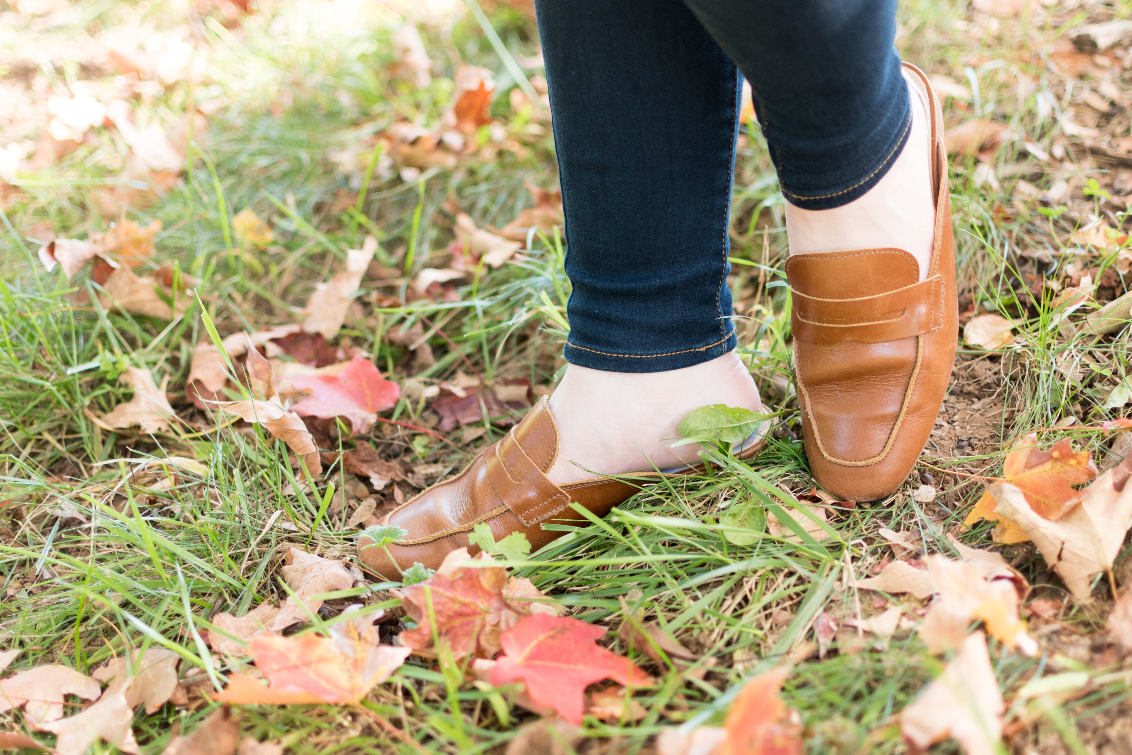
> How far away from the viewer does the spot at pixel <625, 292> sit?
a: 0.11 m
b: 0.23 m
c: 1.05 m
d: 0.49 m
d
> Could you figure out which of the orange leaf located at <316, 666> and the jean hem located at <649, 360> is farther away?
a: the orange leaf
b: the jean hem
b
> The spot at pixel <969, 261> and the red maple leaf located at <560, 662>: which one is nearer to the camera?
a: the red maple leaf located at <560, 662>
b: the spot at pixel <969, 261>
a
> Depth estimate for the spot at pixel <649, 466>, please.
a: 0.54 m
b: 1.70 m
c: 0.96 m
a
> What is the Euclidean distance between the jean hem located at <649, 360> and the red maple leaf located at <560, 662>?
a: 0.10 m
b: 0.19 m
c: 0.38 m
d: 0.74 m
b
> how far apart the spot at pixel <969, 261> and the orange leaf located at <316, 666>
a: 0.55 m
b: 0.28 m
c: 1.07 m
a
> Please tell me the depth of the spot at pixel <228, 533> as seen from the camera.
a: 0.28 m
b: 0.53 m
b
> Next, the distance between the spot at pixel <228, 533> and the spot at pixel <649, 466>.
a: 0.49 m
b: 0.27 m
b
